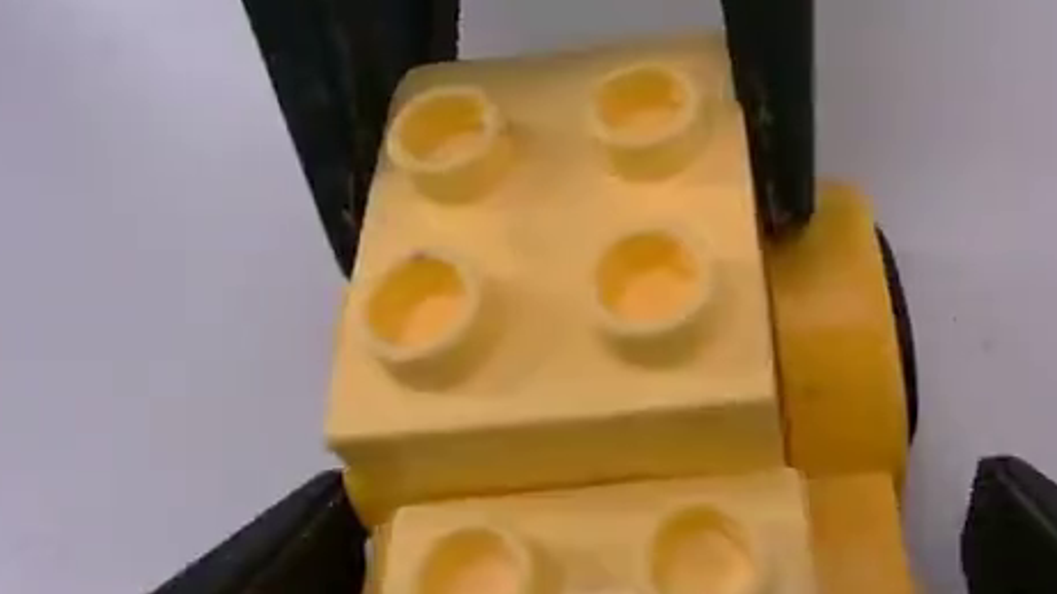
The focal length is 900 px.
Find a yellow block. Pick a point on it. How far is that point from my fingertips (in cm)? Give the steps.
Where the fingertips would meet: pixel (671, 516), depth ≈ 9.5 cm
Yellow block: pixel (842, 395), depth ≈ 8.2 cm
Forward = object depth - fingertip depth = 8.2 - 9.5 = -1.3 cm
Right of the fingertips ≈ 1.5 cm
Down from the fingertips ≈ -1.6 cm
Total distance = sqrt(forward^2 + right^2 + down^2) = sqrt((-1.3)^2 + 1.5^2 + (-1.6)^2) = 2.5 cm
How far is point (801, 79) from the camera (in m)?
0.076
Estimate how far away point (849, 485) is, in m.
0.080
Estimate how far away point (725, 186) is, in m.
0.072
